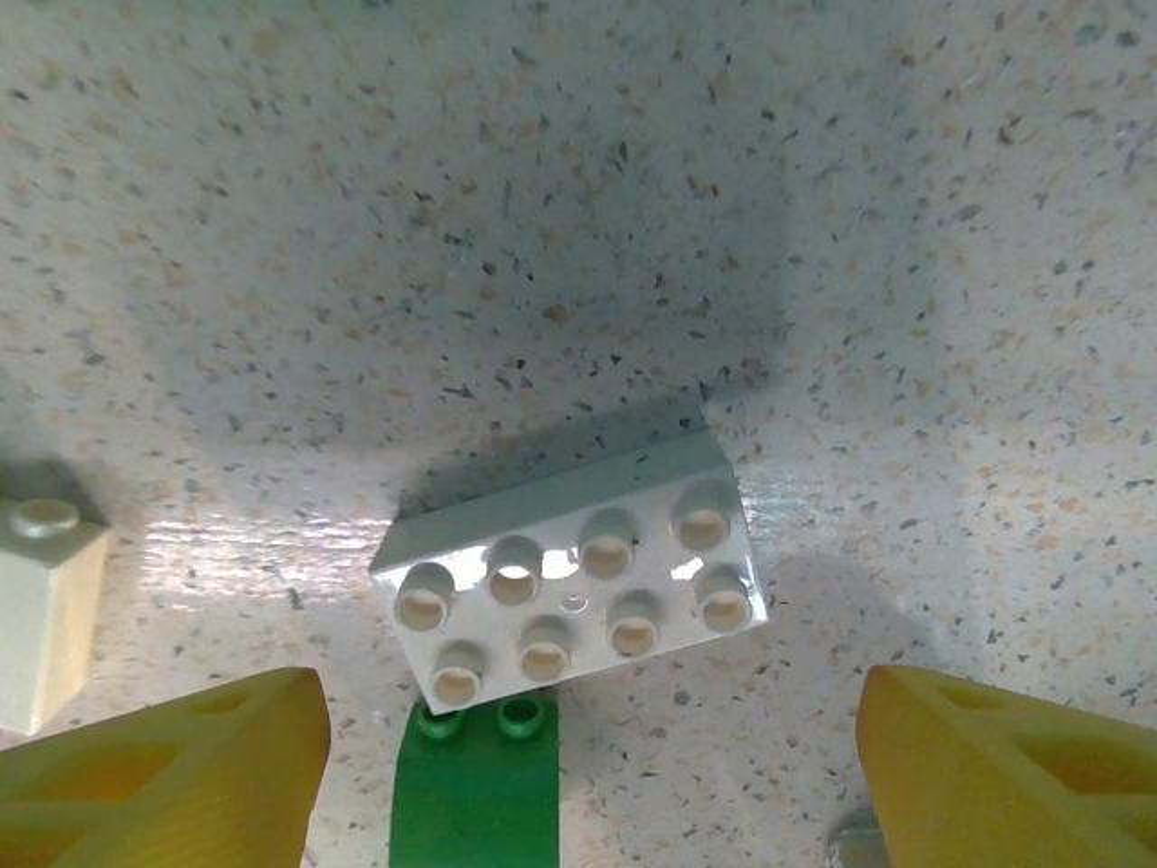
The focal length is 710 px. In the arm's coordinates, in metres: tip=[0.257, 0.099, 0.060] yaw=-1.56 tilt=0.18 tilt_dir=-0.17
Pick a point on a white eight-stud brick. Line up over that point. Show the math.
White eight-stud brick: at (575, 583)
Where the gripper would land: (584, 596)
Error right in the picture ≈ -0.002 m
Error up in the picture ≈ 0.002 m
Picture right, in the arm's axes = (cos(yaw), sin(yaw)) = (cos(-1.56), sin(-1.56)) = (0.011, -1.000)
Picture up, in the arm's axes = (-sin(yaw), cos(yaw)) = (1.000, 0.011)
Move = error right · picture right + error up · picture up = -0.002 · (0.011, -1.000) + 0.002 · (1.000, 0.011) = (0.002, 0.002) m
New position = tip + move = (0.257, 0.099) + (0.002, 0.002) = (0.259, 0.101) m
Length of the move = √(0.002² + 0.002²) = 0.003 m
Lined up to begin with (within 0.02 m)? 0.003 < 0.02, so yes
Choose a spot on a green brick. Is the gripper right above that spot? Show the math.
Green brick: at (474, 796)
Where the gripper would land: (584, 596)
Error right in the picture ≈ -0.021 m
Error up in the picture ≈ -0.042 m
Picture right, in the arm's axes = (cos(yaw), sin(yaw)) = (cos(-1.56), sin(-1.56)) = (0.011, -1.000)
Picture up, in the arm's axes = (-sin(yaw), cos(yaw)) = (1.000, 0.011)
Move = error right · picture right + error up · picture up = -0.021 · (0.011, -1.000) + (-0.042) · (1.000, 0.011) = (-0.042, 0.021) m
New position = tip + move = (0.257, 0.099) + (-0.042, 0.021) = (0.215, 0.120) m
Length of the move = √((-0.042)² + 0.021²) = 0.047 m
Lined up (within 0.02 m)? 0.047 ≥ 0.02, so no
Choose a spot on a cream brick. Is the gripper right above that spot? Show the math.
Cream brick: at (40, 606)
Where the gripper would land: (584, 596)
Error right in the picture ≈ -0.097 m
Error up in the picture ≈ -0.003 m
Picture right, in the arm's axes = (cos(yaw), sin(yaw)) = (cos(-1.56), sin(-1.56)) = (0.011, -1.000)
Picture up, in the arm's axes = (-sin(yaw), cos(yaw)) = (1.000, 0.011)
Move = error right · picture right + error up · picture up = -0.097 · (0.011, -1.000) + (-0.003) · (1.000, 0.011) = (-0.004, 0.097) m
New position = tip + move = (0.257, 0.099) + (-0.004, 0.097) = (0.253, 0.196) m
Length of the move = √((-0.004)² + 0.097²) = 0.097 m
Lined up (within 0.02 m)? 0.097 ≥ 0.02, so no
